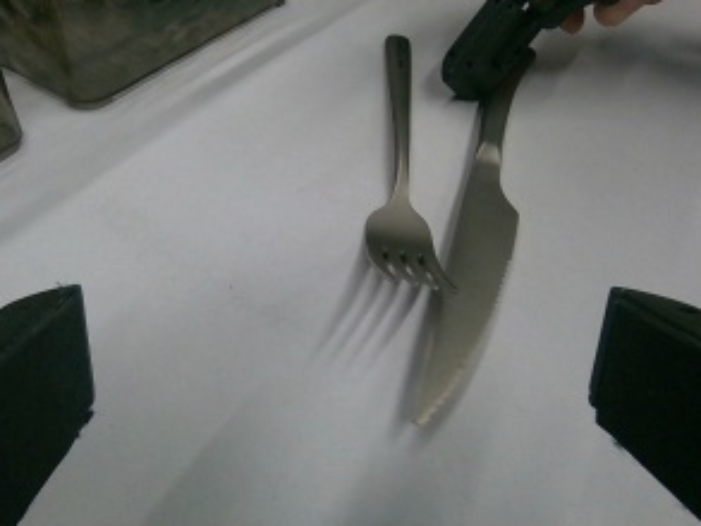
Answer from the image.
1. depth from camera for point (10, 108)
It's about 16.8 cm away.
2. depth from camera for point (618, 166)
It's about 23.9 cm away.
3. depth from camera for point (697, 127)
It's about 27.2 cm away.
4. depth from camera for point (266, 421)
It's about 13.2 cm away.
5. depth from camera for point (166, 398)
It's about 13.0 cm away.
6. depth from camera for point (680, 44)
It's about 33.8 cm away.
